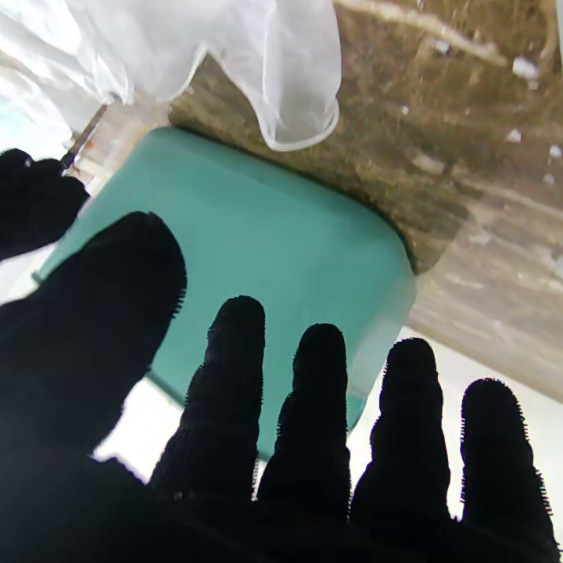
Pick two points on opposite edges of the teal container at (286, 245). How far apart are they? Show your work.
True size ≈ 14.3 cm
Opposite edges: (167, 392), (305, 179)
Size in pixels = sqrt((305 - 167)^2 + (392 - 179)^2) = 254 px
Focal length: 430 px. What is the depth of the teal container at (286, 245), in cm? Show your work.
Depth = focal length * true size / size in pixels = 430 * 14.3 / 254 = 24.2 cm
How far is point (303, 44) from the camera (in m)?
0.126
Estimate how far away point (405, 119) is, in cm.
15.5
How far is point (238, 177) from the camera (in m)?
0.268
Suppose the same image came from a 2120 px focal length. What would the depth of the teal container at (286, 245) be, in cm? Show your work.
Depth = focal length * true size / size in pixels = 2120 * 14.3 / 254 = 119.4 cm
